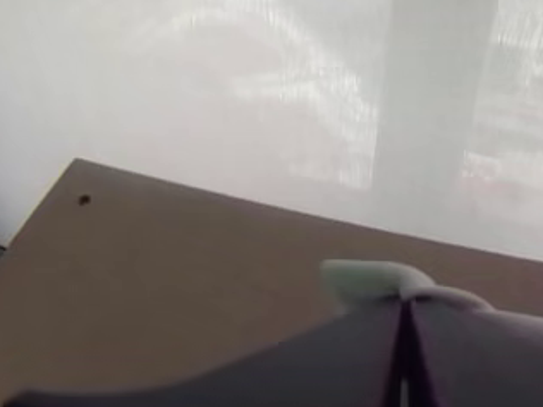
The spot at pixel 90,6 lies at roughly 47 centimeters from the camera.
The distance from the spot at pixel 390,54 to the spot at pixel 392,258 is 19 centimeters.
The picture puts the spot at pixel 33,12 at a depth of 50 centimeters.
Looking through the camera, the spot at pixel 320,177 is about 50 centimeters away.
The camera sees the spot at pixel 392,258 at a depth of 26 centimeters.
From the camera, the spot at pixel 57,102 is more distant than the spot at pixel 390,54 by 16 centimeters.
The segment joining the spot at pixel 90,6 and the spot at pixel 33,12 has a length of 7 centimeters.
In camera coordinates, the spot at pixel 200,246 has a depth of 28 centimeters.
